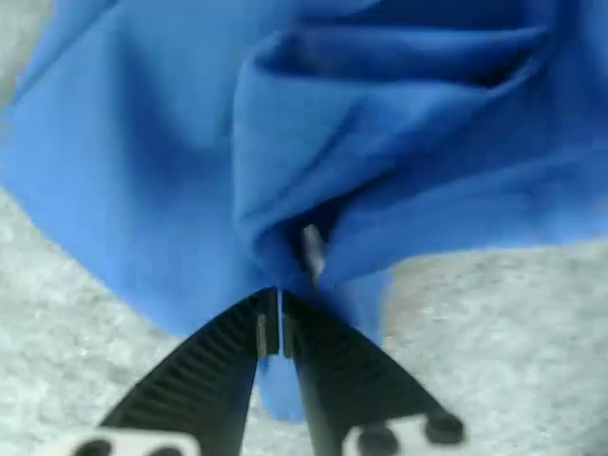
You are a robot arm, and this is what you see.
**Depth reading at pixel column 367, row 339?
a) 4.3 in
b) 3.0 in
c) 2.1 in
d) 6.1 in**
a) 4.3 in

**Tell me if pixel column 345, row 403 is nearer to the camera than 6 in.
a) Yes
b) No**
a) Yes

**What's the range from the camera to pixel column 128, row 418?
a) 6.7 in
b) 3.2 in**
b) 3.2 in

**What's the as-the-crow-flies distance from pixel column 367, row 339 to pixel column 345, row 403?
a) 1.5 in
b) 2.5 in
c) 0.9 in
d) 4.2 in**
c) 0.9 in

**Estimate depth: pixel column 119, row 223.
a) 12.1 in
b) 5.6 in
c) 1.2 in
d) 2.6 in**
b) 5.6 in

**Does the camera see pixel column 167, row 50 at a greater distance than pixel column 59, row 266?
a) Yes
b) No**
b) No

